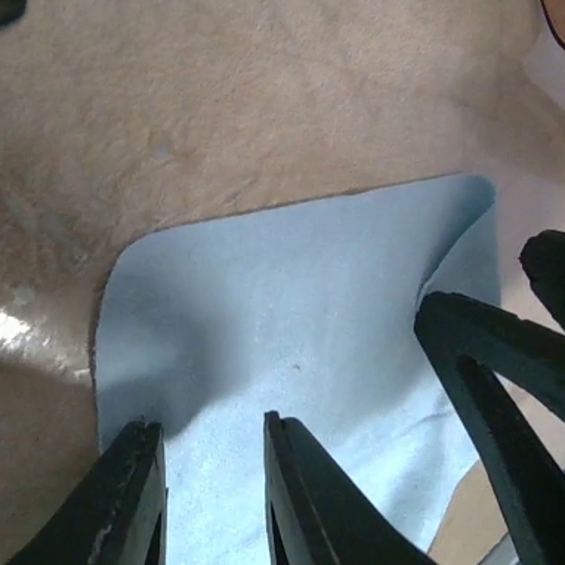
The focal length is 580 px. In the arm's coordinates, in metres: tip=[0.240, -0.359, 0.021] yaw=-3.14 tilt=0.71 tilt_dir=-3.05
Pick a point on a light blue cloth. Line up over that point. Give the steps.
Light blue cloth: pixel (237, 318)
Spot straight below the gripper: (180, 421)
Gap right in the image: about 0.013 m
Gap up in the image: about 0.016 m
Image right, in the arm's axes = (cos(yaw), sin(yaw)) = (cos(-3.14), sin(-3.14)) = (-1.000, -0.002)
Image up, in the arm's axes = (-sin(yaw), cos(yaw)) = (0.002, -1.000)
Move = gap right * image right + gap up * image up = 0.013 * (-1.000, -0.002) + 0.016 * (0.002, -1.000) = (-0.013, -0.016) m
Goal = tip + move = (0.240, -0.359) + (-0.013, -0.016) = (0.227, -0.375) m
Distance to move = sqrt((-0.013)^2 + (-0.016)^2) = 0.021 m
Lined up before moving (within 0.02 m)? 0.021 >= 0.02, so no
